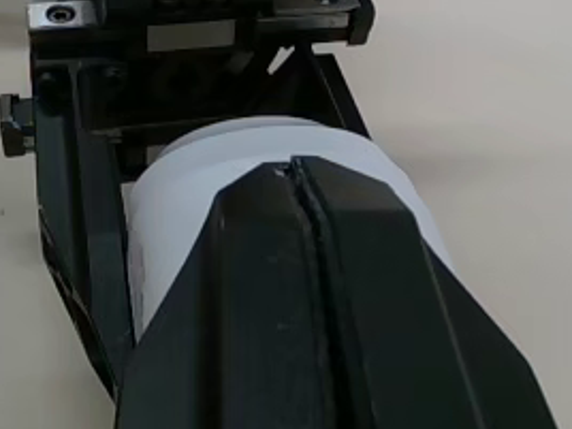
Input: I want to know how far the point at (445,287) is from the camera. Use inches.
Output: Around 2.9 inches.
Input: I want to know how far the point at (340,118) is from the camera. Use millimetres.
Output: Maybe 170 millimetres.
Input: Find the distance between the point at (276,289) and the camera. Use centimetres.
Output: 6.7 centimetres from the camera.
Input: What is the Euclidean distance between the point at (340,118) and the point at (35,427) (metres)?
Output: Around 0.103 metres.
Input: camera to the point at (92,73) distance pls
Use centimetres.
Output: 16.4 centimetres, roughly.
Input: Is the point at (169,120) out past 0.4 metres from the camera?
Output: no
